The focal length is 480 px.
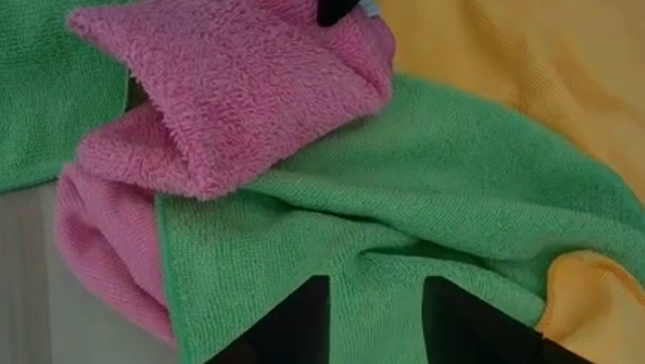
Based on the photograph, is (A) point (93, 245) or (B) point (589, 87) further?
(B) point (589, 87)

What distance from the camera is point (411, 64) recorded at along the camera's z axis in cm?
29.7

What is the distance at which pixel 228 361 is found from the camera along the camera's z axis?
65 millimetres

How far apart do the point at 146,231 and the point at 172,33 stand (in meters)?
0.085

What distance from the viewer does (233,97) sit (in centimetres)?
21.4

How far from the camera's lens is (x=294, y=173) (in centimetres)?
24.1

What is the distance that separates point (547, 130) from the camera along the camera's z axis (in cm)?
29.9

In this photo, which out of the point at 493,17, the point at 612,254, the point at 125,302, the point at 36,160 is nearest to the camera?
the point at 125,302

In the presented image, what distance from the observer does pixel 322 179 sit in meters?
0.245

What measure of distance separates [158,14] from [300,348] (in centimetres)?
18.5

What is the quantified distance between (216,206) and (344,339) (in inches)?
3.38

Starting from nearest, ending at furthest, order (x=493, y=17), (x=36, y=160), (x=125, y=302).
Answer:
(x=125, y=302) → (x=36, y=160) → (x=493, y=17)

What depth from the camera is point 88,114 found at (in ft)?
0.807

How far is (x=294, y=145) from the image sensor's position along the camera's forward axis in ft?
0.749

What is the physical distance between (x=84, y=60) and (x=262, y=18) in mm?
93

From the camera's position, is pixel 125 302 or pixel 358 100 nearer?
pixel 125 302

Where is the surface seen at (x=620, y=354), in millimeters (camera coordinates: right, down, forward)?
(160, 92, 245)

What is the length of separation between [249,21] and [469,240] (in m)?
0.156

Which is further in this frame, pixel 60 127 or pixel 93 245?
pixel 60 127

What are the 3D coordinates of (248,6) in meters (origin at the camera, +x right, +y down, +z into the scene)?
(-0.035, -0.082, 0.235)

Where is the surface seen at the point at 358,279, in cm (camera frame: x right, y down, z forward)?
(1.7, 4.7, 23.0)

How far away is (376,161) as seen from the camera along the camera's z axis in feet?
0.885

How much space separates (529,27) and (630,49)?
0.309 ft
